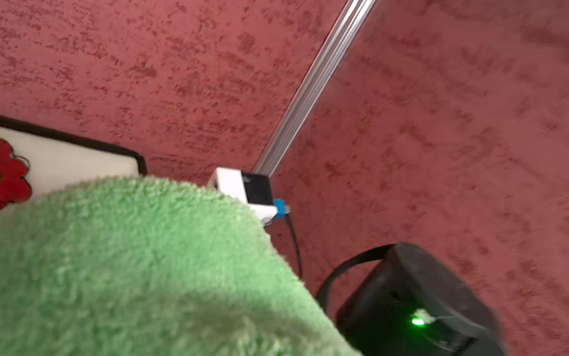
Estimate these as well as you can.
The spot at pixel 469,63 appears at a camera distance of 61.2 centimetres.
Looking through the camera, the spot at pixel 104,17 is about 43.4 centimetres away.
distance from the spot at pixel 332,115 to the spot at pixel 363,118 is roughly 7.0 centimetres
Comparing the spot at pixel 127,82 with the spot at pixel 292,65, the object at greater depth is the spot at pixel 292,65.
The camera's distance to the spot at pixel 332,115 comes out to 75.6 centimetres.
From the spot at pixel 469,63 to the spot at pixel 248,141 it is 42.4 centimetres.
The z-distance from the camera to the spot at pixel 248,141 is 77.1 centimetres.
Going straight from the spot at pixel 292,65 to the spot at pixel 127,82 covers 34.0 centimetres.
